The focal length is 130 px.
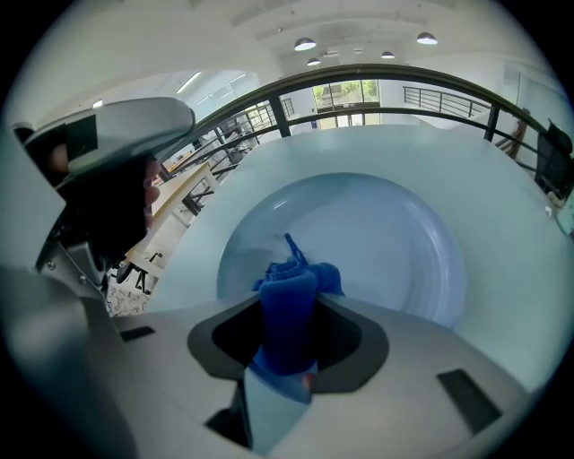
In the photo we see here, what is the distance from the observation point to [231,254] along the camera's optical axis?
0.528ft

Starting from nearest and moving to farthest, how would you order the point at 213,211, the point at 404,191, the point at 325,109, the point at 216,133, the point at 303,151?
the point at 404,191, the point at 213,211, the point at 303,151, the point at 216,133, the point at 325,109

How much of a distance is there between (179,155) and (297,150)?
3.199 m

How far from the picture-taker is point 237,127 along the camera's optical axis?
2.788 m

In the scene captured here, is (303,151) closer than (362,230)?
No

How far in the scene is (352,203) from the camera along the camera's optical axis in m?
0.179

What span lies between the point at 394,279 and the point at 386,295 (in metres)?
0.018

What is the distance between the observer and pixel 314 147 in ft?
1.214

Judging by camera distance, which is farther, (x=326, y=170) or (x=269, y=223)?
(x=326, y=170)

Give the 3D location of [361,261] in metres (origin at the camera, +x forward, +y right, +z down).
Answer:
(0.131, 0.082, 0.033)

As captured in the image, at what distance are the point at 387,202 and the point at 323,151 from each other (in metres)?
0.260

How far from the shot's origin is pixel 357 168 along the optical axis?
9.56 inches

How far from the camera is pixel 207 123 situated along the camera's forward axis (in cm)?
69.1

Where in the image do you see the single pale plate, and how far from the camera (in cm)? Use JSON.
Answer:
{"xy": [403, 242], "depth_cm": 12.3}

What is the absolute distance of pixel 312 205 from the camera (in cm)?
20.1

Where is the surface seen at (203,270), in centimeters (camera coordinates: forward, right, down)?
(19.7, -13.2, 6.5)

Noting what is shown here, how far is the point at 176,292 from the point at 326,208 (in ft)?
0.925

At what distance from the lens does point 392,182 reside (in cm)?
14.4
